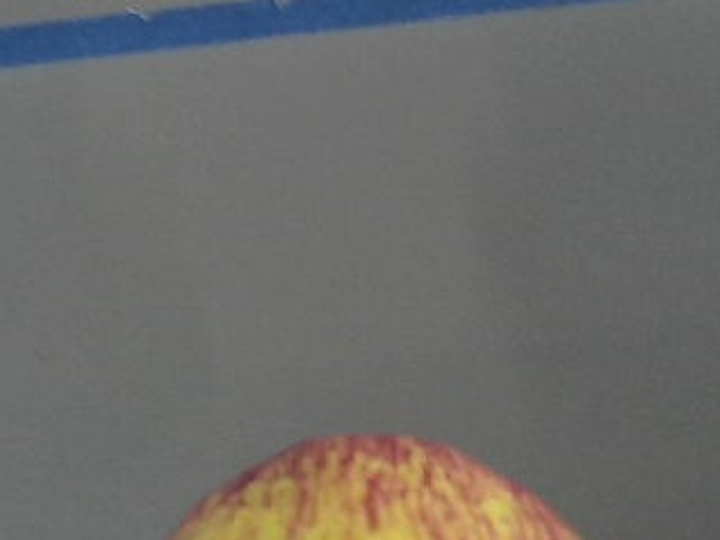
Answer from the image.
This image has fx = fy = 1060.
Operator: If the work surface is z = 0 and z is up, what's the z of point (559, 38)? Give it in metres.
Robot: 0.000 m
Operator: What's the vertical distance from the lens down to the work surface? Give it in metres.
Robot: 0.249 m
